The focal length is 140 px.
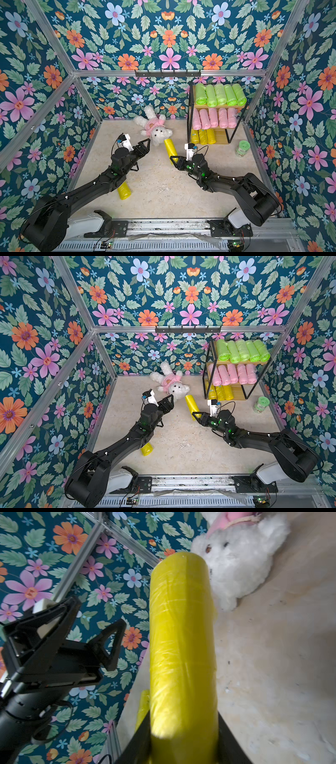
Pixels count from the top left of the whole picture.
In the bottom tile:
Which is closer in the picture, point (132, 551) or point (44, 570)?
point (44, 570)

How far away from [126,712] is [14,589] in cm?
56.0

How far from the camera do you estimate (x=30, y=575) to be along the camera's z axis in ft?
1.765

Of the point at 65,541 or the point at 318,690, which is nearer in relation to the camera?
the point at 318,690

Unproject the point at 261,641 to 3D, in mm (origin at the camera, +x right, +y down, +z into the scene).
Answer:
(147, 6, 211)

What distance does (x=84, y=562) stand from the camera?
22.85 inches

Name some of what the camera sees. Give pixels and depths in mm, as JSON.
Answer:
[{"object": "yellow roll", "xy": [182, 642], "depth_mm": 72}]

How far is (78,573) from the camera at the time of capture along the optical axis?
57.3 cm

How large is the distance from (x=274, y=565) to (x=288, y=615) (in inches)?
4.25

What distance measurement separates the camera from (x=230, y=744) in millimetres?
68

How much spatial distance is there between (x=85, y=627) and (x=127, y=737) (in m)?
0.426

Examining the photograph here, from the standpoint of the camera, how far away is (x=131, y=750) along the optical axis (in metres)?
0.068

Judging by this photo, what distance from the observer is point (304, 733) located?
137 millimetres

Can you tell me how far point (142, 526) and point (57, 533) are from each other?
1.059 ft

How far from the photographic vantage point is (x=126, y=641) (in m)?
0.685

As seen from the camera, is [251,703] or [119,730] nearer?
[251,703]

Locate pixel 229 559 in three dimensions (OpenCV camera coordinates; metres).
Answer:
(0.098, -0.116, 0.214)

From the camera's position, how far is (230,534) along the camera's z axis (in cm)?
21.8
